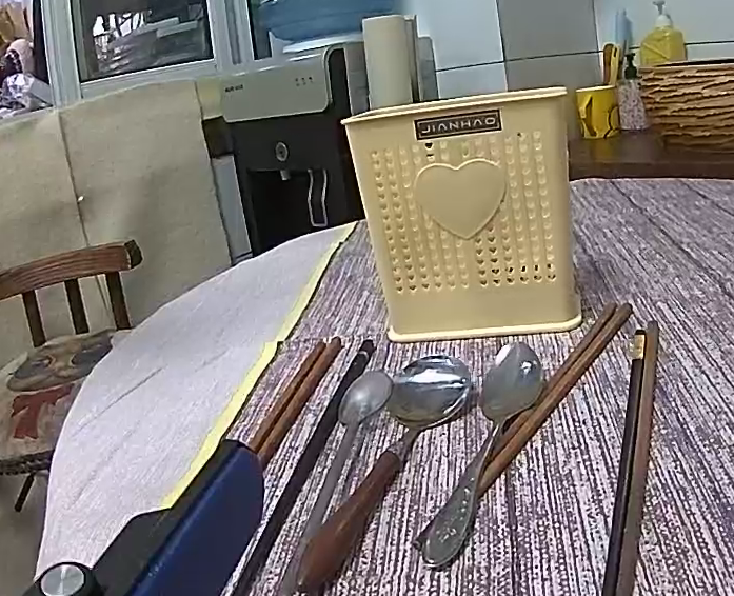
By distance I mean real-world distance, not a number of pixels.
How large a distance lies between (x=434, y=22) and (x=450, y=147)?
885 mm

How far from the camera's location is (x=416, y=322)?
1.450 ft

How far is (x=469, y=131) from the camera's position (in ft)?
1.243

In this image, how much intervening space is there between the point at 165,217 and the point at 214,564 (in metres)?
1.174

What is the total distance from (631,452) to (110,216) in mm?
1052

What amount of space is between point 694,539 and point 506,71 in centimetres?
102.3

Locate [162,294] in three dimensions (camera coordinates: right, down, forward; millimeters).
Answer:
(-396, -3, 1208)

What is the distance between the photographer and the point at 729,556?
0.638 ft

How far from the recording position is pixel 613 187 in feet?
2.498

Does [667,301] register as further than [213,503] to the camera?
Yes

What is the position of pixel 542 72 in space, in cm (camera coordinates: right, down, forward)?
(33.2, -44.2, 117.7)

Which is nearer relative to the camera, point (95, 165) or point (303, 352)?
point (303, 352)

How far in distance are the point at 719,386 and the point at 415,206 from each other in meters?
0.215

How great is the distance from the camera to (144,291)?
117.7 centimetres

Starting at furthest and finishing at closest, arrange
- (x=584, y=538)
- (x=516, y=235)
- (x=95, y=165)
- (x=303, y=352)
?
(x=95, y=165), (x=303, y=352), (x=516, y=235), (x=584, y=538)

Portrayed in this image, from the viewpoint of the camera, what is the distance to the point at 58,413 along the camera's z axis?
0.699 metres

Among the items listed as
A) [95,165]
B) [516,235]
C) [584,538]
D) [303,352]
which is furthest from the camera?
[95,165]

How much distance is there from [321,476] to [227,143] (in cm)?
108.3

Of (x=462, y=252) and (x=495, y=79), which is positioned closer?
(x=462, y=252)

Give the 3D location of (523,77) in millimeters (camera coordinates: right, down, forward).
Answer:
(283, -413, 1136)

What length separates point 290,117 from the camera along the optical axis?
43.38 inches

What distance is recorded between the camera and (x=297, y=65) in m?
1.039

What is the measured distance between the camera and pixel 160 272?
3.939 feet
